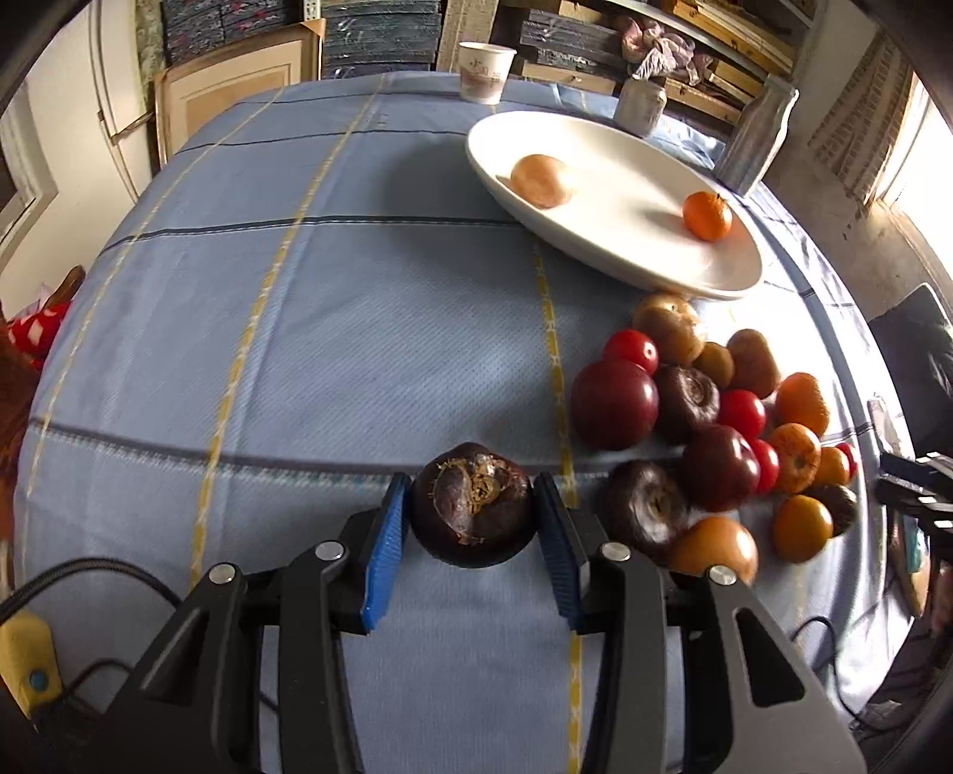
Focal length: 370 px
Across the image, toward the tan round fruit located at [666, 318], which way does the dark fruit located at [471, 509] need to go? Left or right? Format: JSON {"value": "right"}
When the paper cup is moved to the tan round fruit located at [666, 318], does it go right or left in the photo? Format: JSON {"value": "right"}
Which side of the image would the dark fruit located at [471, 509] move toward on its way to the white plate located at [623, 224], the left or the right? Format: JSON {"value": "right"}
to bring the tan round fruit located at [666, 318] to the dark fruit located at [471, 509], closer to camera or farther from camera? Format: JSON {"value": "closer"}
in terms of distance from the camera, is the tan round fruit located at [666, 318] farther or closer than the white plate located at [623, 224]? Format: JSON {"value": "closer"}
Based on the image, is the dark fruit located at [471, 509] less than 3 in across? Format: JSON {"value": true}
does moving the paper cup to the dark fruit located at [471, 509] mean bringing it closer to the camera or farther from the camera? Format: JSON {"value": "closer"}
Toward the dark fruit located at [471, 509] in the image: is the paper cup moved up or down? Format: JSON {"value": "down"}
